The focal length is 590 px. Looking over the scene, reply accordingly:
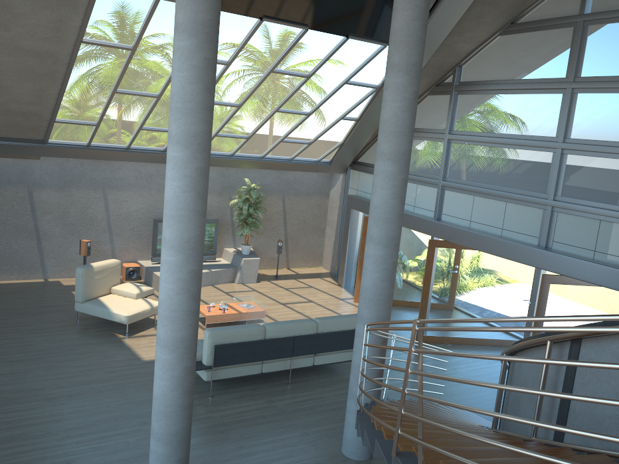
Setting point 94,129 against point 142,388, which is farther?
point 94,129

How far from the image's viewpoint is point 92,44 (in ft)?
27.6

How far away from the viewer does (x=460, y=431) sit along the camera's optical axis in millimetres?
2547

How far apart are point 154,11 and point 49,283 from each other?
22.8ft

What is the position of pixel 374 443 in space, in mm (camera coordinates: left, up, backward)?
(-423, -1366, -3811)

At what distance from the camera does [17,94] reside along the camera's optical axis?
9.47 meters

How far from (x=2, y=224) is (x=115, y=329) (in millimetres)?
3965

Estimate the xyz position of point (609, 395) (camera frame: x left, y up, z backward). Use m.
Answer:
(-1.76, -0.96, -3.46)

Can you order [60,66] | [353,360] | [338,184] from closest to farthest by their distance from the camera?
1. [353,360]
2. [60,66]
3. [338,184]

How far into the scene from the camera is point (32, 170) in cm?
1218

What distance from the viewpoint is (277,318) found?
11.7 meters

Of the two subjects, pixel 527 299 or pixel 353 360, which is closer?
pixel 353 360

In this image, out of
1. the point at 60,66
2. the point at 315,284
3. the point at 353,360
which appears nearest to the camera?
the point at 353,360

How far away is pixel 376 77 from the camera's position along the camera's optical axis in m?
10.8

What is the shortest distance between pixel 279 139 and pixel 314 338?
5.39 metres

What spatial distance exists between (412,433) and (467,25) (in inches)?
302

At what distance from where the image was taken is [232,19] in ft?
27.7

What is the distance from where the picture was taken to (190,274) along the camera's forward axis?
5264 millimetres

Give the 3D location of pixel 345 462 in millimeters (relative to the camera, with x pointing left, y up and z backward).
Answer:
(-408, -2647, -6766)

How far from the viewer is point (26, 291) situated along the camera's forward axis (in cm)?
1176

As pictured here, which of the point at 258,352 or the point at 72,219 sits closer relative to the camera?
the point at 258,352

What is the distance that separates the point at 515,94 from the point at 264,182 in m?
7.08

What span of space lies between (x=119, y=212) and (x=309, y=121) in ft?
15.8
